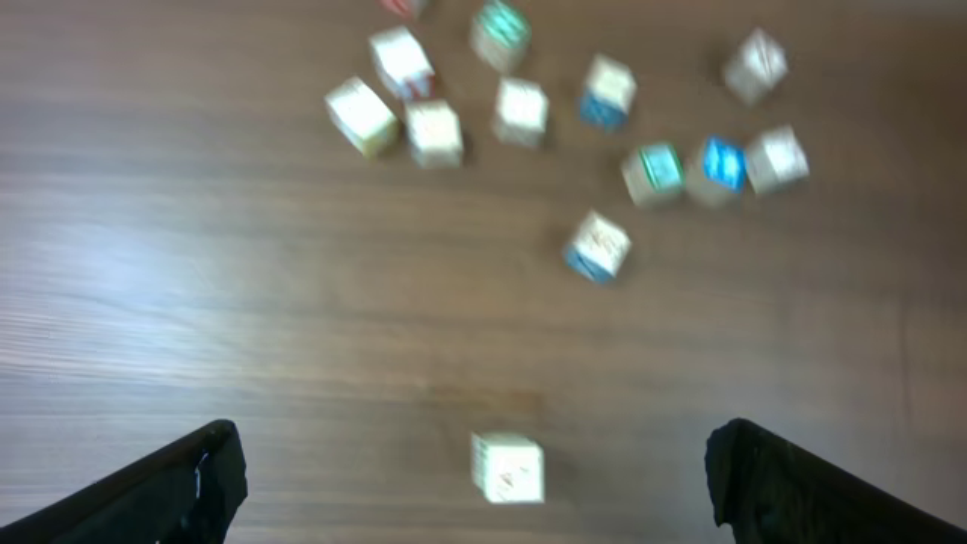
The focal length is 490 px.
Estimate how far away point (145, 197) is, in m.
0.335
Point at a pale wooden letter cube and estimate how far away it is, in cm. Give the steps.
Location: (360, 114)
Endpoints: (343, 134), (381, 101)
Size in the image = √((381 − 343)² + (134 − 101)²) = 50 px
Actual size ≈ 3.5 cm
Distance = focal length × actual size ÷ size in the image = 490 × 3.5 ÷ 50 = 34.3 cm
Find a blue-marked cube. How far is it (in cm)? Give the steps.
Location: (596, 251)
Endpoints: (582, 274), (614, 224)
Size in the image = √((614 − 582)² + (274 − 224)²) = 59 px
Actual size ≈ 4.2 cm
Distance = focal length × actual size ÷ size in the image = 490 × 4.2 ÷ 59 = 34.9 cm
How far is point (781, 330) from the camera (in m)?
0.370
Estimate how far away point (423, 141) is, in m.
0.339
